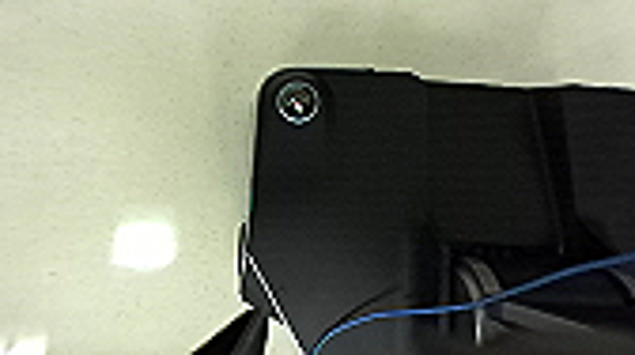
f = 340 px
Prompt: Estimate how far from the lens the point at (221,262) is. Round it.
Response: about 28 in

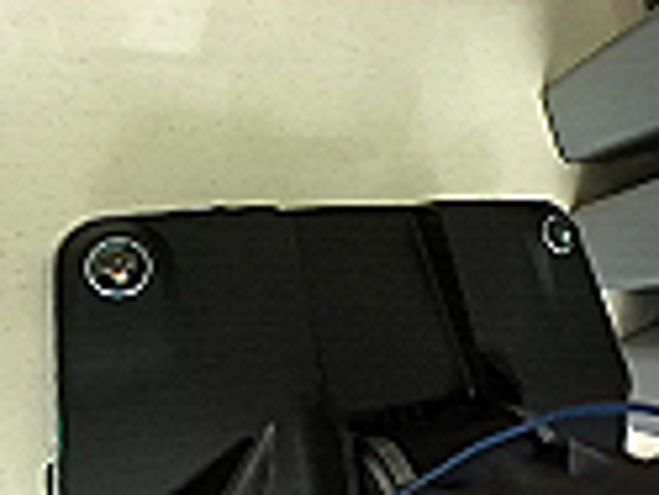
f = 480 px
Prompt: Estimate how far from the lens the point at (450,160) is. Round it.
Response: about 39 in

